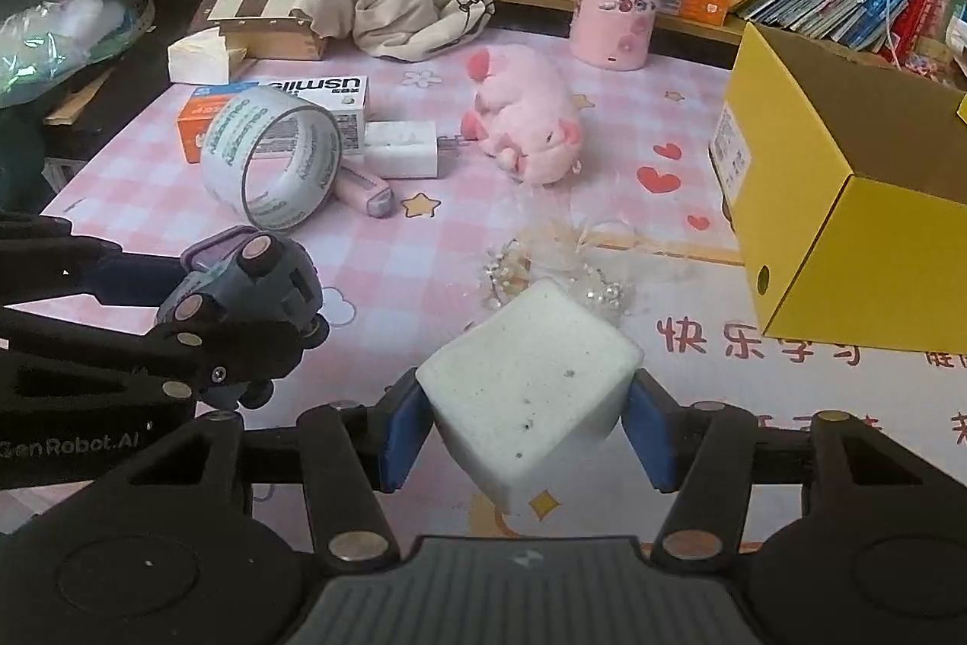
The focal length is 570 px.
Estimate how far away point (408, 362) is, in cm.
27.7
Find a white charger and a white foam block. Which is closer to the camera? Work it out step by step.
White charger: pixel (403, 147), depth ≈ 37.2 cm
White foam block: pixel (533, 394), depth ≈ 12.7 cm
Comparison: 12.7 < 37.2
Answer: white foam block
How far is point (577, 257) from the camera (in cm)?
34.8
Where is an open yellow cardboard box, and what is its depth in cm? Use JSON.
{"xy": [902, 234], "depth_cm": 25.0}
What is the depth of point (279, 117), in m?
0.286
